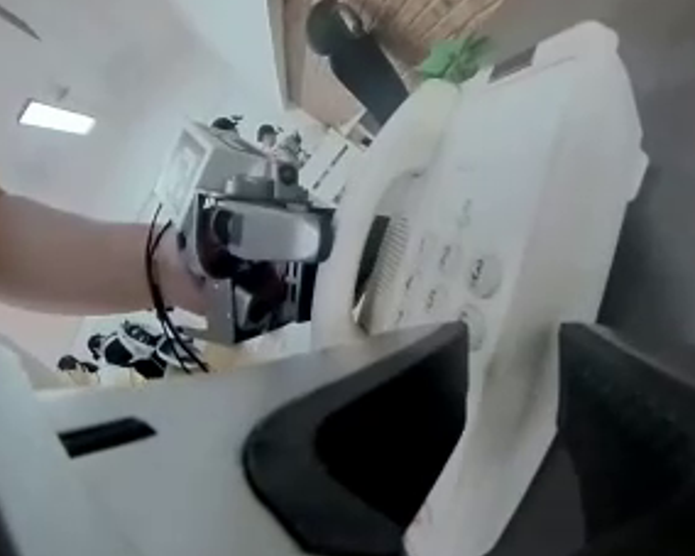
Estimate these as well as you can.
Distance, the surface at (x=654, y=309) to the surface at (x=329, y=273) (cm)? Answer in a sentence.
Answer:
The segment joining the surface at (x=654, y=309) and the surface at (x=329, y=273) has a length of 16.1cm.
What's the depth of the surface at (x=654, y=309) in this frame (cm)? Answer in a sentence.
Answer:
The distance from the camera to the surface at (x=654, y=309) is 10.6cm.
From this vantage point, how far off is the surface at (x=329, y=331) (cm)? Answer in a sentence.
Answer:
In this image, the depth of the surface at (x=329, y=331) is roughly 22.1cm.
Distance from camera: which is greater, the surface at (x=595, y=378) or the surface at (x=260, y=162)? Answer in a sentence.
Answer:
As for the surface at (x=595, y=378) and the surface at (x=260, y=162), the farther away is the surface at (x=260, y=162).
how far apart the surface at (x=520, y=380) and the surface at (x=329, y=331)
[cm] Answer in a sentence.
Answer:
Measured point to point, the surface at (x=520, y=380) and the surface at (x=329, y=331) are 11.9cm apart.
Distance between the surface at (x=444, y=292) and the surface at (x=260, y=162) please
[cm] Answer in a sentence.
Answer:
Taking depth into account, the surface at (x=444, y=292) and the surface at (x=260, y=162) are 21.2cm apart.
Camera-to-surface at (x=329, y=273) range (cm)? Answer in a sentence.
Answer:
In camera coordinates, the surface at (x=329, y=273) has a depth of 21.7cm.
